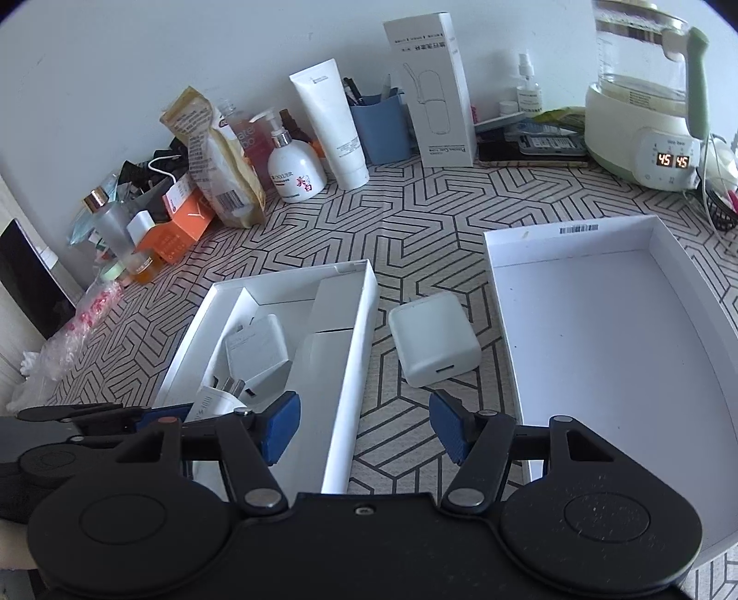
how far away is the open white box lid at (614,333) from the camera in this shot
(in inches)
8.4
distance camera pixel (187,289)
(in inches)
16.8
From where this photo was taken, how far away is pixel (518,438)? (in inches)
3.3
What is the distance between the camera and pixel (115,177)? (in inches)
19.3
